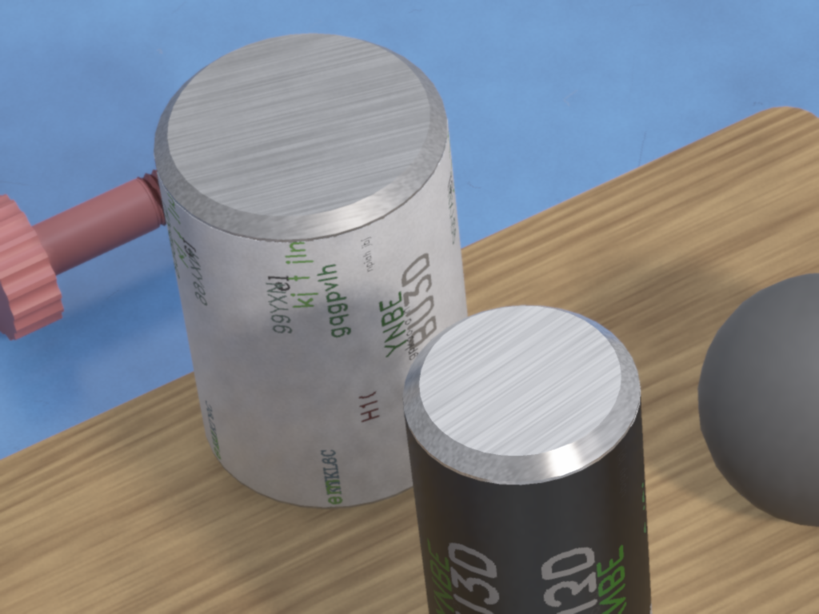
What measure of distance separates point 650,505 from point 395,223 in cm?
11.7

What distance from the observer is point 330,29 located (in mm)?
1082

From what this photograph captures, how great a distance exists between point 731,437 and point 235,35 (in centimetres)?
25.3

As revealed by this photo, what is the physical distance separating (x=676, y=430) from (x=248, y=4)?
0.718 ft

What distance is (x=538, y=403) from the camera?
79.1cm

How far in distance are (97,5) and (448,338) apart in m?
0.325

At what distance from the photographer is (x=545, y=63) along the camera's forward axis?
1.064 metres

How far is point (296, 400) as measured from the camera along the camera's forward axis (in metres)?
0.916

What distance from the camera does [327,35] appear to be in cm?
91.6

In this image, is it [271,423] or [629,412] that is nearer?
[629,412]

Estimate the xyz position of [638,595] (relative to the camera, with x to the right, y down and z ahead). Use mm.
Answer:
(53, 67, 833)

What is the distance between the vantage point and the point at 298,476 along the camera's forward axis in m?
0.938

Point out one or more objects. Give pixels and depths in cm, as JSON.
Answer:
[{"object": "can", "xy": [310, 258], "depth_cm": 87.7}]

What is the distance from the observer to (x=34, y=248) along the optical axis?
3.218 ft

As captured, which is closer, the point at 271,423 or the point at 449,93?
the point at 271,423

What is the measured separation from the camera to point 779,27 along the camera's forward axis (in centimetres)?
106.6

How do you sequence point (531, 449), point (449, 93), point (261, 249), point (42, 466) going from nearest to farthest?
point (531, 449) → point (261, 249) → point (42, 466) → point (449, 93)

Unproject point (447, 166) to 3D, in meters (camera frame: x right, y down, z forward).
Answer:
(0.009, -0.035, 0.896)
